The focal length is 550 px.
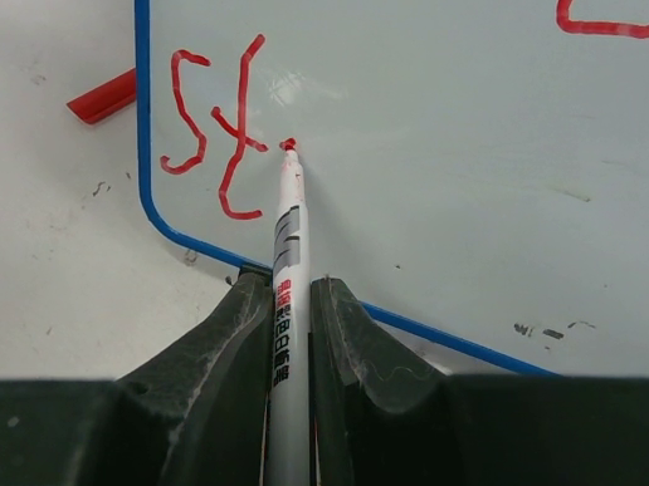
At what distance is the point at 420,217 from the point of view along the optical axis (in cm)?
18.7

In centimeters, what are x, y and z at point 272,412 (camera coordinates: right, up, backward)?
(-1.0, -3.3, -10.8)

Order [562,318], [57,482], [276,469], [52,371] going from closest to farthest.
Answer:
1. [57,482]
2. [276,469]
3. [562,318]
4. [52,371]

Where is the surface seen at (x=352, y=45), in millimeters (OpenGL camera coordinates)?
(9, 61, -166)

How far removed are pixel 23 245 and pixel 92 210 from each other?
0.125ft

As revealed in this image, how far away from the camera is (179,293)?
0.249 meters

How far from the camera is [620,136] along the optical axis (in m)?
0.152

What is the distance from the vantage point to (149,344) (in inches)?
9.53

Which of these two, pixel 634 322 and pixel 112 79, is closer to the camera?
pixel 634 322

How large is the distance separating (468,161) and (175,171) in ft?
0.371

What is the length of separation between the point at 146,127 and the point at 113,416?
19.4cm

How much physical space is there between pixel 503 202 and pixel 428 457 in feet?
0.486

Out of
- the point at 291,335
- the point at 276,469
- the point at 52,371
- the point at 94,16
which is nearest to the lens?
the point at 276,469

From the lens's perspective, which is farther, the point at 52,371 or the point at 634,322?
the point at 52,371

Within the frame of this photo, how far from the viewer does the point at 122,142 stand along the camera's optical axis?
0.914ft

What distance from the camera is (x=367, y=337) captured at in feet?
0.318

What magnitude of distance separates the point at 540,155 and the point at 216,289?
0.488 feet

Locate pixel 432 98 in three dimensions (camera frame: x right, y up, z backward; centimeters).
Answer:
(3.3, 4.4, -16.5)

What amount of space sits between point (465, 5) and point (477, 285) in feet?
0.301

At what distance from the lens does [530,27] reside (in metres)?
0.146

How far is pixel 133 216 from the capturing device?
10.38 inches

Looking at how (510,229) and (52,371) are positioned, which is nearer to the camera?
(510,229)

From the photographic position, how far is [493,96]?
159mm
